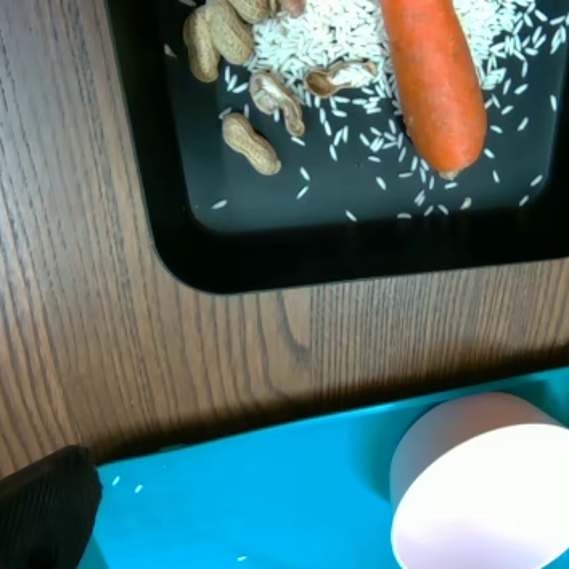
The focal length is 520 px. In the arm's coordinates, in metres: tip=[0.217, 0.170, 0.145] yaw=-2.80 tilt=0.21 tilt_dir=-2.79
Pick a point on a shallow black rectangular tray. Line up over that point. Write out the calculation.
Shallow black rectangular tray: at (275, 243)
Where the gripper would land: (272, 219)
Error right in the image ≈ 0.000 m
Error up in the image ≈ -0.009 m
Image right, in the arm's axes = (cos(yaw), sin(yaw)) = (cos(-2.80), sin(-2.80)) = (-0.942, -0.335)
Image up, in the arm's axes = (-sin(yaw), cos(yaw)) = (0.335, -0.942)
Move = error right * image right + error up * image up = 0.000 * (-0.942, -0.335) + (-0.009) * (0.335, -0.942) = (-0.003, 0.008) m
New position = tip + move = (0.217, 0.170) + (-0.003, 0.008) = (0.214, 0.178) m
Distance to move = sqrt((-0.003)^2 + 0.008^2) = 0.009 m
Lined up to begin with (within 0.02 m)? 0.009 < 0.02, so yes
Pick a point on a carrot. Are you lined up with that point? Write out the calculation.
Carrot: at (436, 74)
Where the gripper would land: (272, 219)
Error right in the image ≈ 0.058 m
Error up in the image ≈ 0.060 m
Image right, in the arm's axes = (cos(yaw), sin(yaw)) = (cos(-2.80), sin(-2.80)) = (-0.942, -0.335)
Image up, in the arm's axes = (-sin(yaw), cos(yaw)) = (0.335, -0.942)
Move = error right * image right + error up * image up = 0.058 * (-0.942, -0.335) + 0.060 * (0.335, -0.942) = (-0.035, -0.076) m
New position = tip + move = (0.217, 0.170) + (-0.035, -0.076) = (0.182, 0.094) m
Distance to move = sqrt((-0.035)^2 + (-0.076)^2) = 0.084 m
Lined up (within 0.02 m)? 0.084 >= 0.02, so no
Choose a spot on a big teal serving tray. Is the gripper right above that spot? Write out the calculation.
Big teal serving tray: at (254, 505)
Where the gripper would land: (272, 219)
Error right in the image ≈ -0.021 m
Error up in the image ≈ -0.172 m
Image right, in the arm's axes = (cos(yaw), sin(yaw)) = (cos(-2.80), sin(-2.80)) = (-0.942, -0.335)
Image up, in the arm's axes = (-sin(yaw), cos(yaw)) = (0.335, -0.942)
Move = error right * image right + error up * image up = -0.021 * (-0.942, -0.335) + (-0.172) * (0.335, -0.942) = (-0.038, 0.169) m
New position = tip + move = (0.217, 0.170) + (-0.038, 0.169) = (0.179, 0.339) m
Distance to move = sqrt((-0.038)^2 + 0.169^2) = 0.173 m
Lined up (within 0.02 m)? 0.173 >= 0.02, so no
